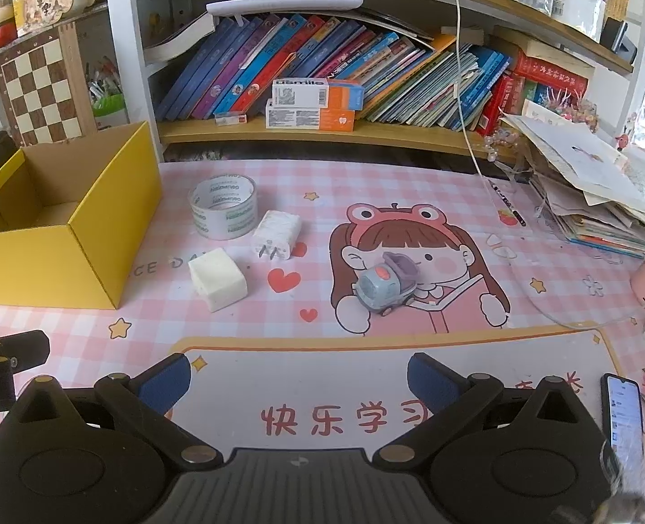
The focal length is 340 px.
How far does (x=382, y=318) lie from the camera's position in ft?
1.049

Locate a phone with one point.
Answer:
(623, 414)

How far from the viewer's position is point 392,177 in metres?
0.510

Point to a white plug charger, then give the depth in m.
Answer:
[276, 235], 0.355 m

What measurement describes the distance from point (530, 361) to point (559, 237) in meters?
0.270

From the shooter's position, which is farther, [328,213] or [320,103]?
[320,103]

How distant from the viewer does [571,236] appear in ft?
1.442

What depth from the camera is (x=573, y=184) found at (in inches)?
12.68

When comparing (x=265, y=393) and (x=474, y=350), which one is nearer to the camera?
(x=265, y=393)

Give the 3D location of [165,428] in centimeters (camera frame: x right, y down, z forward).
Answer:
(-3.4, 3.7, 6.2)

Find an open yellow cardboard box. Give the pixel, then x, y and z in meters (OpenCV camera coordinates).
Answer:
(60, 255), at (-0.234, -0.008, 0.236)

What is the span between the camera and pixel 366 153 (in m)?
0.689

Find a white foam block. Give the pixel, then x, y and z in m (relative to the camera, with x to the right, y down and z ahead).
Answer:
[217, 280], at (-0.097, 0.017, 0.302)

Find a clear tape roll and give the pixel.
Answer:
(224,208)

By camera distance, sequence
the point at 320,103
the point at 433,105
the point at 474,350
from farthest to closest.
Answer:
1. the point at 433,105
2. the point at 320,103
3. the point at 474,350

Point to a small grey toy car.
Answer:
(383, 288)

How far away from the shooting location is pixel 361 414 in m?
0.251

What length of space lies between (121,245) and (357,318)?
0.257 meters

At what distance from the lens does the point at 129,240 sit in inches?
13.19

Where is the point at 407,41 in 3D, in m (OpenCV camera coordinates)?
(0.154, -0.382, 0.482)

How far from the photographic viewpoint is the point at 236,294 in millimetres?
313

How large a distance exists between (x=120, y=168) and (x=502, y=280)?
0.455m

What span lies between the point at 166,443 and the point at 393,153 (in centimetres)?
74.0
